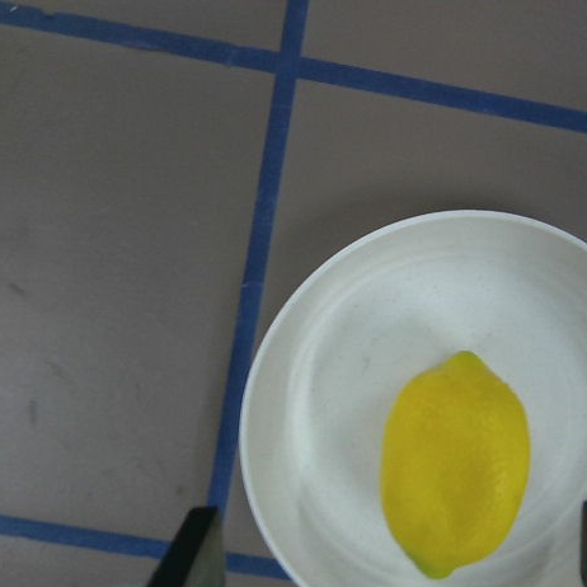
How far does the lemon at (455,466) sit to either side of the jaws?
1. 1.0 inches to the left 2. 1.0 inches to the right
2. 1.0 inches to the right
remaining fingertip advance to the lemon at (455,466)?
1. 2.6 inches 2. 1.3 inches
1. 2.6 inches
